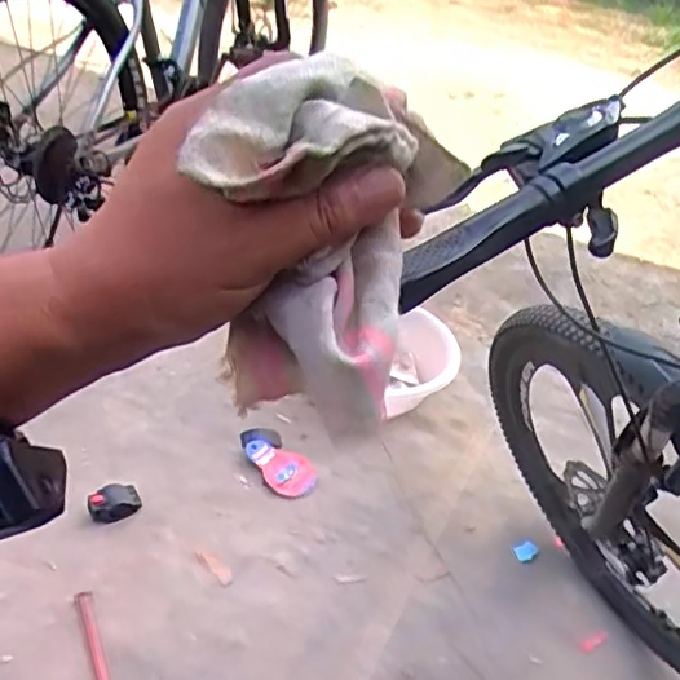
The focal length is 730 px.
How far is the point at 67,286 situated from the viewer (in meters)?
0.26

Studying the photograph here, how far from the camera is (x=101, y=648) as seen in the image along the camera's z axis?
35.80 inches

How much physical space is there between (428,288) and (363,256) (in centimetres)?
11.3

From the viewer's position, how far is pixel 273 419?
1255mm

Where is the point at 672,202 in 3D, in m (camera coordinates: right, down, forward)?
(1.076, -0.445, 2.346)

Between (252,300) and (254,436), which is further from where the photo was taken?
(254,436)

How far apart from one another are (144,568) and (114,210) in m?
0.86

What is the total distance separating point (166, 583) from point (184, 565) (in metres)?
0.04

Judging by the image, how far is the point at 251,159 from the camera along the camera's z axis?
0.805 ft

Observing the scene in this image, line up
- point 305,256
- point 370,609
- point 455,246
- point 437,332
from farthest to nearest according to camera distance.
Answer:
1. point 437,332
2. point 370,609
3. point 455,246
4. point 305,256

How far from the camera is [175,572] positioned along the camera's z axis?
39.61 inches

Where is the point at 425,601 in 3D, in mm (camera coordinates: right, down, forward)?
(122, 370, 1026)

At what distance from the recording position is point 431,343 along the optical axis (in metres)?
1.26

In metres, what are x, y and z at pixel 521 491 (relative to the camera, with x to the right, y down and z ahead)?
(0.302, 0.253, 1.206)

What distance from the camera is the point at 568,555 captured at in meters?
1.10

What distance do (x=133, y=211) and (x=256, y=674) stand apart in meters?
0.80

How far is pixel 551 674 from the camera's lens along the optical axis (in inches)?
37.98

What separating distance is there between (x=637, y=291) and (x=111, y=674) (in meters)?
1.56

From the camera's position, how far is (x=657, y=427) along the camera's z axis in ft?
2.03

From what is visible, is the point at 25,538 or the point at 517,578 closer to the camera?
the point at 25,538

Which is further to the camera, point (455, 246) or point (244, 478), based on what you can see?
point (244, 478)

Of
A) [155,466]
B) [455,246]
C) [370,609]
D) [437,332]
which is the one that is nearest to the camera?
[455,246]

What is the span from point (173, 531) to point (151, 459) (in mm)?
143
